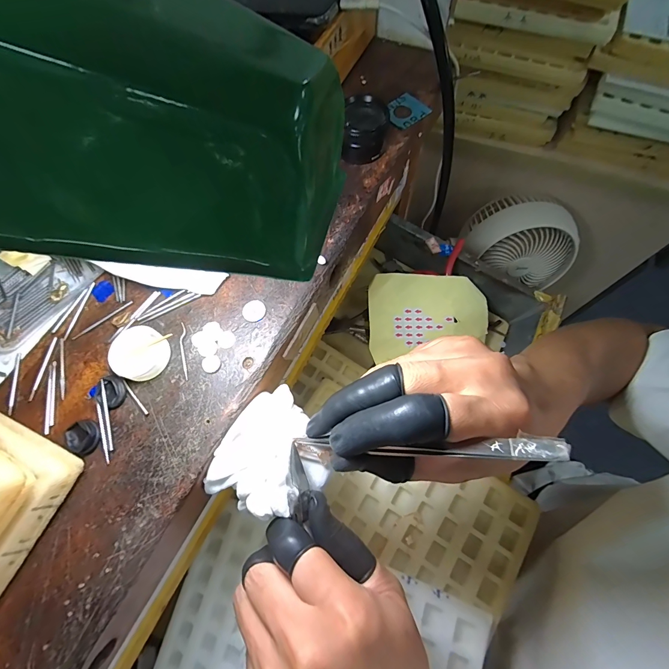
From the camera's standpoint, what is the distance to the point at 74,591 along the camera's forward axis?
6.75 inches

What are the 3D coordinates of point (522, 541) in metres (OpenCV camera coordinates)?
(0.180, 0.197, 0.325)

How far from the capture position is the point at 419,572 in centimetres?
32.2

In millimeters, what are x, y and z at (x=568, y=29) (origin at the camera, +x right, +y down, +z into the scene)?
(308, -402, 448)

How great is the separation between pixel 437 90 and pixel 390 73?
4.7 centimetres

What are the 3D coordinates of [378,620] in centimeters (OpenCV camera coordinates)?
(2.1, 13.5, 16.1)

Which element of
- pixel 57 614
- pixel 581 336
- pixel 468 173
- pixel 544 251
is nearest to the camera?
pixel 57 614

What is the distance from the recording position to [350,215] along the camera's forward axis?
0.254m

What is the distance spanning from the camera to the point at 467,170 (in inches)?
26.59

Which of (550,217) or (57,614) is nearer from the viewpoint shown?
(57,614)

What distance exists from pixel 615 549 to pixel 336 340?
1.054 feet

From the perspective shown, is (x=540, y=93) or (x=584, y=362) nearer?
(x=584, y=362)

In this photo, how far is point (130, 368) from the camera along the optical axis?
0.675 ft

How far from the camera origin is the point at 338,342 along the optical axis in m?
0.451

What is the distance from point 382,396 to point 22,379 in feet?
0.741

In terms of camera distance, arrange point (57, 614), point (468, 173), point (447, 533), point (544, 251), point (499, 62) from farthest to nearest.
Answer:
point (468, 173), point (544, 251), point (499, 62), point (447, 533), point (57, 614)

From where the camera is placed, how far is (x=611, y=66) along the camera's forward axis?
461 millimetres

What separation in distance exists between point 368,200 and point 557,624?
1.166ft

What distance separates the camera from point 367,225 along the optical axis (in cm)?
28.4

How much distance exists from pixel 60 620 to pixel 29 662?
1.9 centimetres

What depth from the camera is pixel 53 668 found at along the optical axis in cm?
16.0

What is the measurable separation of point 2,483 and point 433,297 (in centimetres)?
41.4

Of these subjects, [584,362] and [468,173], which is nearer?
[584,362]
